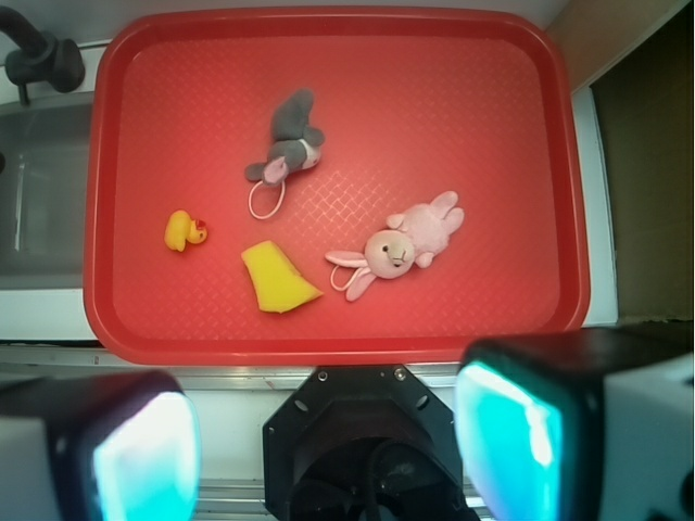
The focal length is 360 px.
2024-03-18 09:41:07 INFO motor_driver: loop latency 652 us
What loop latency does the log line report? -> The log line reports a loop latency of 652 us.
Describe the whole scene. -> A tray holding two small plush animals, a little toy duck and a yellow foam-like piece sits beside a sink with a dark tap. Parts of a gripper with glowing bluish surfaces show at the bottom of the view.
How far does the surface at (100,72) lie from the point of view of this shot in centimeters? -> 28.9 cm
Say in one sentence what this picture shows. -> A few small toys and a yellow piece that looks like sponge lie on a tray, seen from above by a gripper's camera.
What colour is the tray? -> Red, with a slightly orange tint
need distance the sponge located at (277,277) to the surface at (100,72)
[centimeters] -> 23.8 cm
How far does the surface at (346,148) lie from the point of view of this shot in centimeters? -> 29.7 cm
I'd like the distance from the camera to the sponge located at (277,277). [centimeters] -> 26.1 cm
